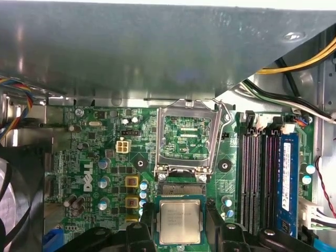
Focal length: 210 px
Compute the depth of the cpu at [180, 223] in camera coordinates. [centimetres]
About 14.8 cm.
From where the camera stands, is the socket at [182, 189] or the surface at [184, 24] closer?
The surface at [184, 24] is closer to the camera.
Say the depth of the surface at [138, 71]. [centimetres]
I'd estimate 10.0 cm.
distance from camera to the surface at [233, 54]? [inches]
2.9 in, roughly.
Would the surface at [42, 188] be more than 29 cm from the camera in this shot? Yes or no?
No
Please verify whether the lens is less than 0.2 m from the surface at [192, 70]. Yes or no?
Yes
